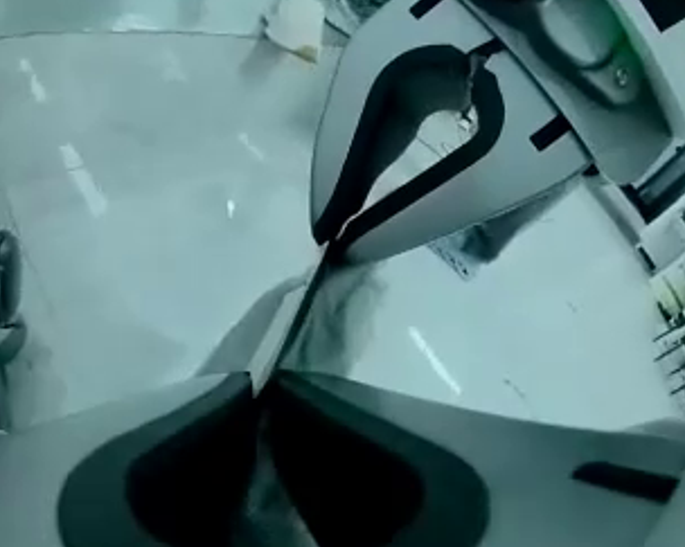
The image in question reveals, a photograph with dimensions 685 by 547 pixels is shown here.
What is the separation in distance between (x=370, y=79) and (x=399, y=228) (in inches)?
2.40

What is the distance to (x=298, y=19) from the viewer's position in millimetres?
606

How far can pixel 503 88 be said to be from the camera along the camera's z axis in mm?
116

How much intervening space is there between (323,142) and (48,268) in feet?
1.781

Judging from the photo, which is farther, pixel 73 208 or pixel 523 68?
pixel 73 208

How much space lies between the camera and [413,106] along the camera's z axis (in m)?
0.158

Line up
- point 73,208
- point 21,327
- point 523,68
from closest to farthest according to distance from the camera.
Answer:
point 523,68, point 21,327, point 73,208

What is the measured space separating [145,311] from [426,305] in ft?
2.257

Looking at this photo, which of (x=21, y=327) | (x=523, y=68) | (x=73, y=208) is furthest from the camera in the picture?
(x=73, y=208)

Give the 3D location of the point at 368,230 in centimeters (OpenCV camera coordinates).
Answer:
(1.1, -1.7, 14.3)

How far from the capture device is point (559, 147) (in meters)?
0.113

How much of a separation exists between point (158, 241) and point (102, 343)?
8.26 inches

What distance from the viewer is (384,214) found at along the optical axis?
0.462ft

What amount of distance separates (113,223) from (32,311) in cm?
21.2

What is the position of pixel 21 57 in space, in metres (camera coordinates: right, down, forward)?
(-0.423, -0.287, 0.267)

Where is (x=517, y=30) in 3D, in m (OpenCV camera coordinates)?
(0.069, -0.084, 0.105)

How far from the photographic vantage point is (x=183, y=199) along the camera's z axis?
2.007ft

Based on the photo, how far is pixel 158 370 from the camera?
47.1 centimetres

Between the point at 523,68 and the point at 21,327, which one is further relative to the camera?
the point at 21,327

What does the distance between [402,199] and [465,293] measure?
39.55 inches

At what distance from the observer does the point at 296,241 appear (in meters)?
0.755

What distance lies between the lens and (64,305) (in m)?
0.417
